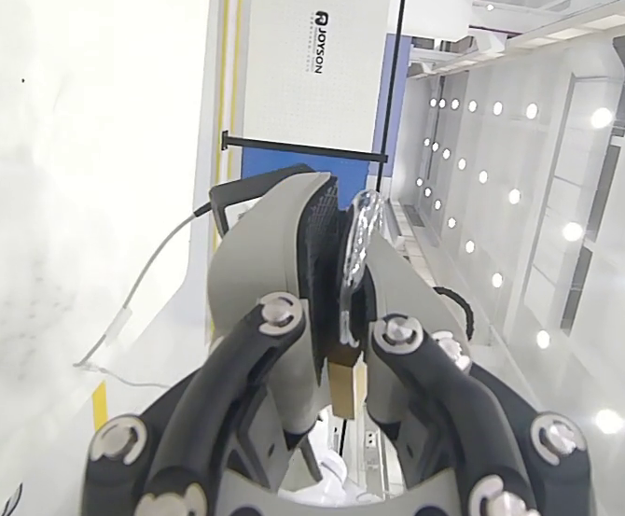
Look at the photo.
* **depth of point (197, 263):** 3.2m
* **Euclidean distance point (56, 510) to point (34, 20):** 2.1m
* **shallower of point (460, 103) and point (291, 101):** point (291, 101)
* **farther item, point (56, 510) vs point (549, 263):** point (549, 263)
